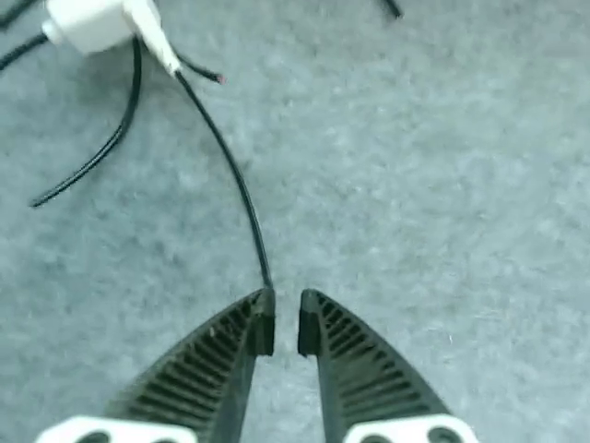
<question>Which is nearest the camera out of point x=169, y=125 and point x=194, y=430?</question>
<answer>Point x=194, y=430.</answer>
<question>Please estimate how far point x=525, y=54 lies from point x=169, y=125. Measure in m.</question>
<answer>Approx. 0.218 m.</answer>
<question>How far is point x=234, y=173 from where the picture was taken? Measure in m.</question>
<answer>Approx. 0.229 m.</answer>
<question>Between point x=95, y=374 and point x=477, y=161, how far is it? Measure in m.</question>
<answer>Approx. 0.234 m.</answer>
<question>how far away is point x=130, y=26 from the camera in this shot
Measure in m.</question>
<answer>Approx. 0.218 m.</answer>
